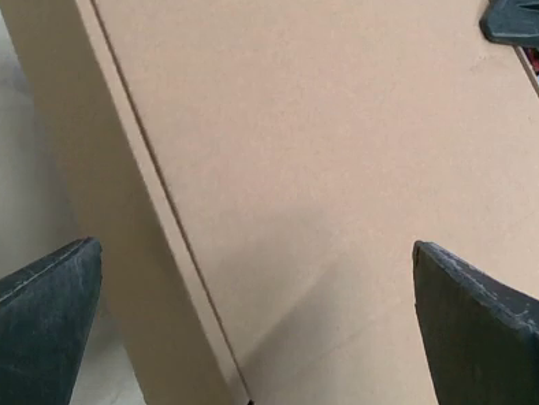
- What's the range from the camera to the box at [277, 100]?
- 7.5 inches
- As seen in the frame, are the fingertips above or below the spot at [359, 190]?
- below
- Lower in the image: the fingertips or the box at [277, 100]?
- the fingertips
